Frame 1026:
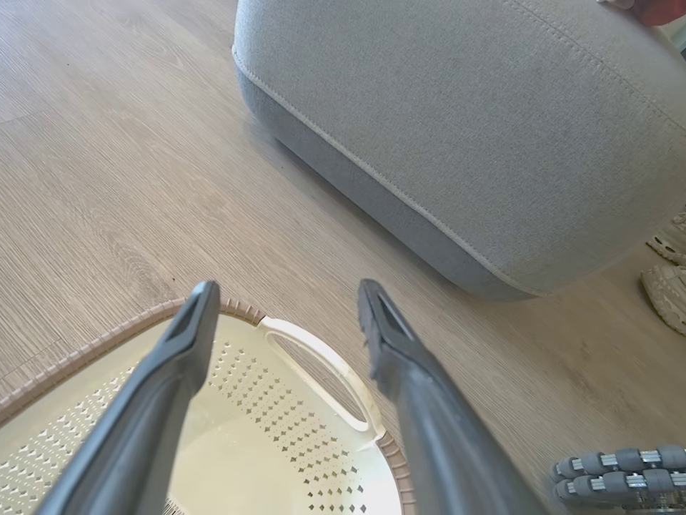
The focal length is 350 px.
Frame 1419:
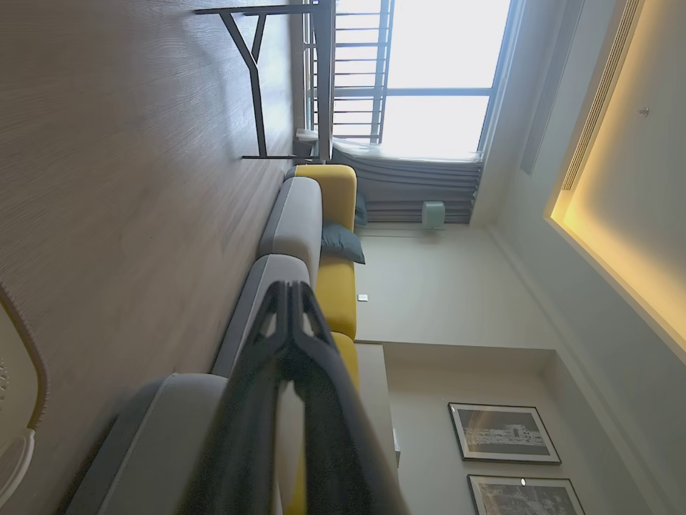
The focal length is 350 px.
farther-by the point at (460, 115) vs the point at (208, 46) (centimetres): 217
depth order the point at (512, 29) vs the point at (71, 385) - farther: point at (512, 29)
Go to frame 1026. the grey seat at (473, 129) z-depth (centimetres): 38
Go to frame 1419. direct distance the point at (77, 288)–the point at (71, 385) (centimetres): 18
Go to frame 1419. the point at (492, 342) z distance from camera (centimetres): 247
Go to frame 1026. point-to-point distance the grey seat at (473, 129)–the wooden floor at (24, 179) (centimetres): 52
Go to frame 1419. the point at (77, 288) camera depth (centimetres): 61
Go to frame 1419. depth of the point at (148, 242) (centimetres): 86
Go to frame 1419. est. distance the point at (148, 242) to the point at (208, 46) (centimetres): 80
